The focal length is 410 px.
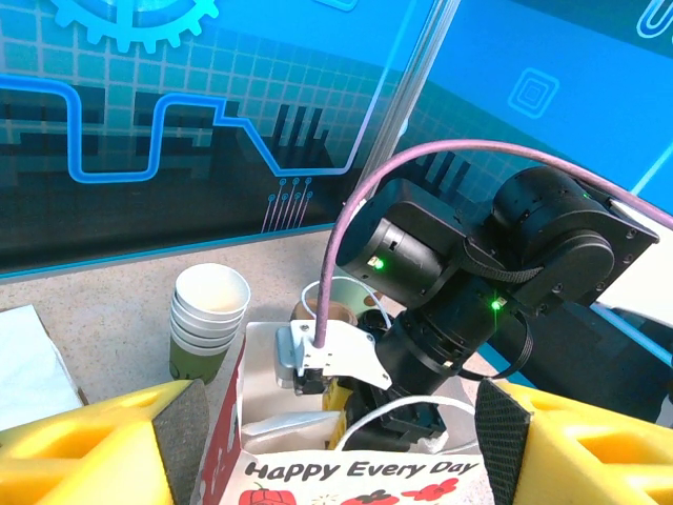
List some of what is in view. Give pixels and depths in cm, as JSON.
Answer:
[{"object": "takeout coffee cup", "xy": [209, 314], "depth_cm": 46.7}]

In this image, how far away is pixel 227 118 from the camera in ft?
2.354

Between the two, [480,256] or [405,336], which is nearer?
[480,256]

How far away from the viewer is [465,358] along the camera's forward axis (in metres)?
0.287

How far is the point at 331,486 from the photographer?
304 millimetres

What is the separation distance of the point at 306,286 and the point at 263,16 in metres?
0.488

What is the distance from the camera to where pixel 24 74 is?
501 millimetres

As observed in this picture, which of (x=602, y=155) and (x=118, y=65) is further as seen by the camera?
(x=602, y=155)

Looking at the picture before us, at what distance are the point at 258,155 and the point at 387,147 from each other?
1.147ft

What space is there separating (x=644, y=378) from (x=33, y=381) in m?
0.917

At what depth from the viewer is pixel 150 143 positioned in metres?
0.657

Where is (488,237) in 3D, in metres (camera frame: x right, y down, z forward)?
(0.102, -0.010, 0.275)

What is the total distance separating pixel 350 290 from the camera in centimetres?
72.7

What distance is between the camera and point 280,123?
79.7 cm

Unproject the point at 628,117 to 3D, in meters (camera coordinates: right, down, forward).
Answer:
(0.481, -0.222, 0.667)

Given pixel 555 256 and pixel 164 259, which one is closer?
pixel 555 256

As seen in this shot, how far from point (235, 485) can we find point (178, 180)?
57.3cm

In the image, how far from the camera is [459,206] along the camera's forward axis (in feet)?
3.014
